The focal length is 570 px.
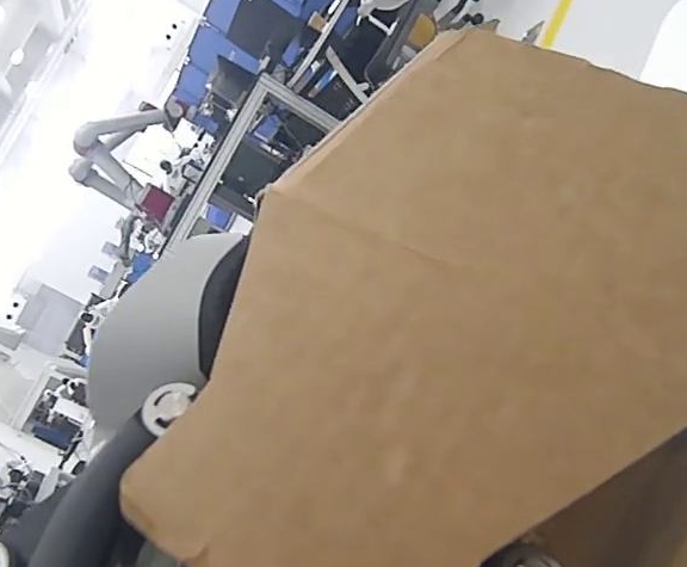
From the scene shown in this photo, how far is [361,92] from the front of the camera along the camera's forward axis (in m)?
3.21

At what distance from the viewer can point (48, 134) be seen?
315.10 inches

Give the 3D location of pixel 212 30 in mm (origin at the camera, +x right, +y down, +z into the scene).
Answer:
(-1750, -3439, 7554)

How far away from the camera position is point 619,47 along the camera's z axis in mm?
1976

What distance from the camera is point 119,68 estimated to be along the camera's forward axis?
804.6cm

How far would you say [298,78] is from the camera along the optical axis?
3176 mm

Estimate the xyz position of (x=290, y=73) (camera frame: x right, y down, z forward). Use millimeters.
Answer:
(-306, -1228, 3331)

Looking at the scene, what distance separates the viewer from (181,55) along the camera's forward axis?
784.1cm

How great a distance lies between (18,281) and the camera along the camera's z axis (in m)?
8.22

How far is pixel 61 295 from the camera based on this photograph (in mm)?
8024

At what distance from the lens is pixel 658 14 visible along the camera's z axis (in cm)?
187.2
